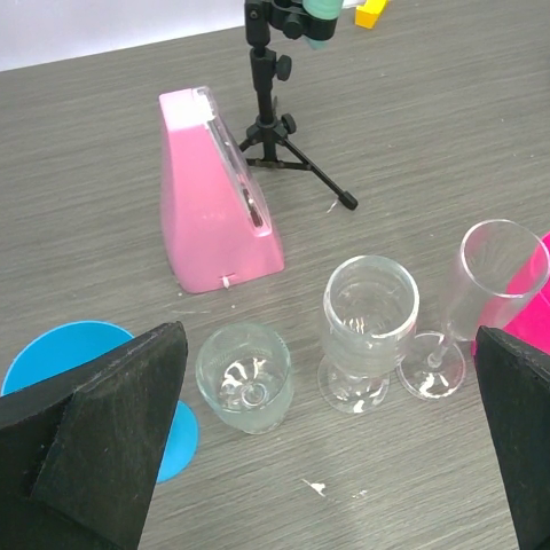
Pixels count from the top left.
Alignment check: must the pink wedge-shaped box @ (225, 251) move left or right in the picture to be in line with the fixed gripper?
a) left b) right
b
The blue bowl @ (76, 343) won't move. To reach it, does the pink wedge-shaped box @ (225, 251) go up or down in the image?
a) up b) down
b
Select right or left: where is the blue bowl @ (76, 343) relative to the gripper jaws in the photo?
a) left b) right
a
